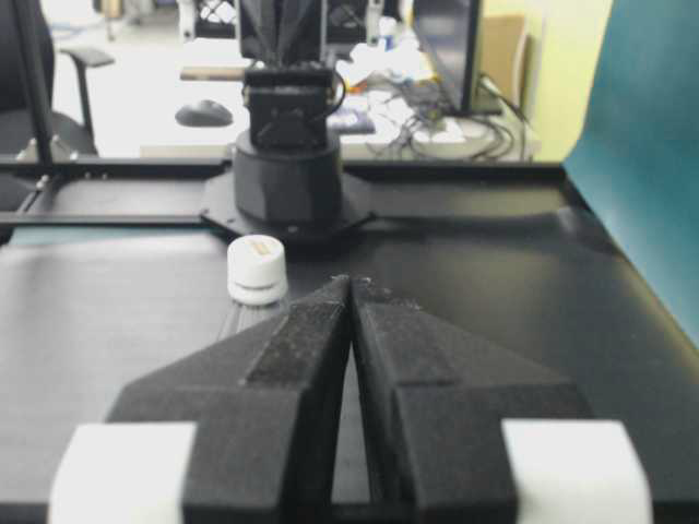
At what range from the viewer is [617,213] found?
0.858 m

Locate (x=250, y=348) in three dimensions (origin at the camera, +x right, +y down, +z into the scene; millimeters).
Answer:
(-14, 11, 104)

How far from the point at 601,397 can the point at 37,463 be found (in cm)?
43.9

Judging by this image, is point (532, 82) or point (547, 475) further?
point (532, 82)

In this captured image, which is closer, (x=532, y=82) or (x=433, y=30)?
(x=433, y=30)

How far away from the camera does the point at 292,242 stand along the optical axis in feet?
2.550

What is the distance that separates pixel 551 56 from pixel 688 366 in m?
2.062

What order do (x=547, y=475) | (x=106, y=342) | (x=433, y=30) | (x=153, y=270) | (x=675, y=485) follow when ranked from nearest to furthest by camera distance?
(x=547, y=475)
(x=675, y=485)
(x=106, y=342)
(x=153, y=270)
(x=433, y=30)

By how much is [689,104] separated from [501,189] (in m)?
0.290

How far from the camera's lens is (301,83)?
70.7 cm

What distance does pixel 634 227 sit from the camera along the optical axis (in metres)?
0.817

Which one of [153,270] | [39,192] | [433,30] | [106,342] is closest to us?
[106,342]

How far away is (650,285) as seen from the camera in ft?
2.481

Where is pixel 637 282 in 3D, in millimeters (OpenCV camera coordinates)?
(309, 11, 750)

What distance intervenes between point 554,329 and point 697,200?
0.197 metres

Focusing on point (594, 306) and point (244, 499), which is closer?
point (244, 499)

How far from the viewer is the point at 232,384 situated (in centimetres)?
9.0

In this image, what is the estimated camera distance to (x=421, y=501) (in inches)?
3.07

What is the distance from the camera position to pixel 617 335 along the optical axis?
66.2cm

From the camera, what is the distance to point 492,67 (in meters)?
2.548

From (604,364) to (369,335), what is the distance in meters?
0.552

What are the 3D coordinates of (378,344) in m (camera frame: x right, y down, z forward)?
(0.005, 0.011, 0.110)

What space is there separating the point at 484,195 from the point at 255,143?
0.342 metres
